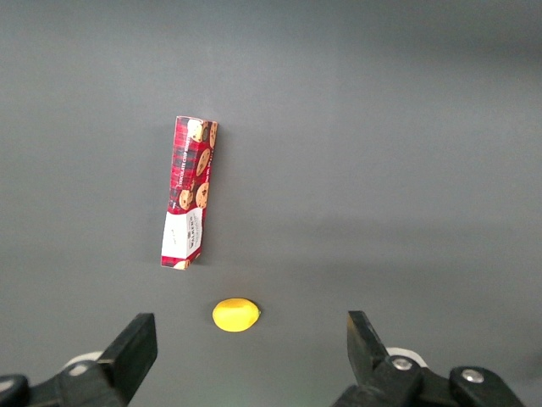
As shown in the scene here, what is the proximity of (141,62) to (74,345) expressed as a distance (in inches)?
21.19

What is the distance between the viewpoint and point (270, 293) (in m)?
0.603

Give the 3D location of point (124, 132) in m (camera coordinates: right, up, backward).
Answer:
(-0.243, 0.123, -0.536)

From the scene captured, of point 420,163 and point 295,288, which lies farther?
point 295,288

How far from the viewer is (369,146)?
1.806 feet

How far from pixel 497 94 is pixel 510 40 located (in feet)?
0.265

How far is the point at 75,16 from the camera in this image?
1.640 ft

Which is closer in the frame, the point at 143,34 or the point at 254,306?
the point at 143,34

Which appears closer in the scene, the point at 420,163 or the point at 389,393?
the point at 389,393

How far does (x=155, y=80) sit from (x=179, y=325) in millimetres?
433

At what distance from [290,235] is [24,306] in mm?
506

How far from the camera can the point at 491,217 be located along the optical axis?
0.581 metres

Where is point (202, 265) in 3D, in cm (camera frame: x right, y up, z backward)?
(-12.7, -10.4, -59.0)

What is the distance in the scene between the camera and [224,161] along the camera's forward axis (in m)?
0.552

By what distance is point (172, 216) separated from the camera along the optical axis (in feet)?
1.604

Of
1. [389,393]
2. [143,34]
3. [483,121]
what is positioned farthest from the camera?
[483,121]

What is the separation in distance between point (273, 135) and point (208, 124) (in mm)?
110

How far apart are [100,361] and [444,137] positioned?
58.6 cm

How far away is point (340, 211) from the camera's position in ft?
1.884

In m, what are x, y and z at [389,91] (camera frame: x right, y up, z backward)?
(0.188, 0.188, -0.531)

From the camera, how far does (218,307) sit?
0.580 metres

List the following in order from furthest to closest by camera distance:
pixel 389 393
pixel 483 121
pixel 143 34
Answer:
pixel 483 121 > pixel 143 34 > pixel 389 393

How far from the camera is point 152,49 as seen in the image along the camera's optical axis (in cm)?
51.1
